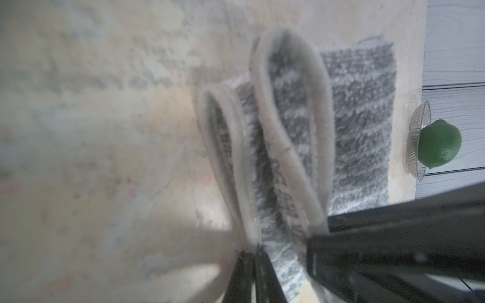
The lime located at (440, 137) — how far ahead of the fingertips along the approach axis?
237 mm
What lateral correction lines the TCP up with the lime located at (440, 137)?
368 mm right
